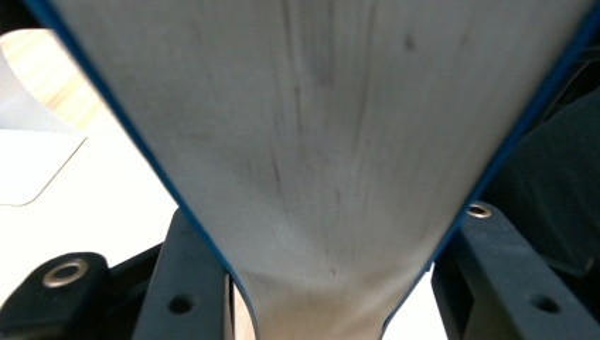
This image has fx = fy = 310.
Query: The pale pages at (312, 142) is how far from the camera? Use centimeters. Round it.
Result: 5cm
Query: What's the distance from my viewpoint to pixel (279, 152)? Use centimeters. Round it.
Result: 5cm
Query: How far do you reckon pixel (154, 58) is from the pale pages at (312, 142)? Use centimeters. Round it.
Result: 2cm
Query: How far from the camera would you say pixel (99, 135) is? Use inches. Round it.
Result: 12in
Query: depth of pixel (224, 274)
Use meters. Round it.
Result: 0.06m
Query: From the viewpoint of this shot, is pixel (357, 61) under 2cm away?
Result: No
